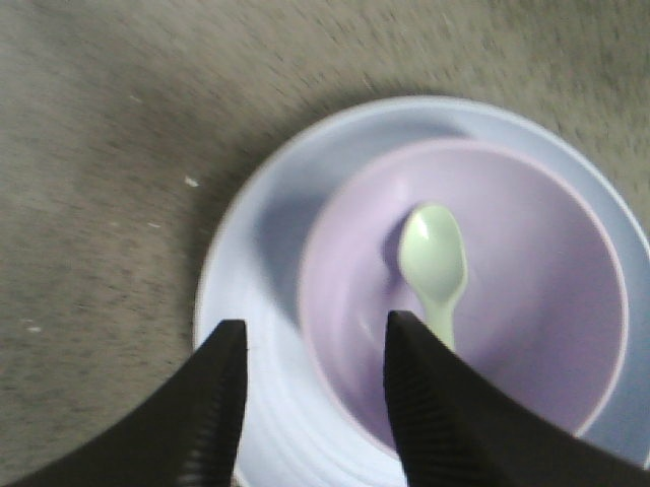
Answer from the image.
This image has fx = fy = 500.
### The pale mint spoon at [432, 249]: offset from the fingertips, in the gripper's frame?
Right 2.3 in, down 1.2 in, forward 4.7 in

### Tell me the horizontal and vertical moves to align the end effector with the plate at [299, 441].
Left 0.2 in, down 4.3 in

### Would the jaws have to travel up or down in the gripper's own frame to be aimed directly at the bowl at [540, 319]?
Down

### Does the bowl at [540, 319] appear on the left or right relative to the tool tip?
Right

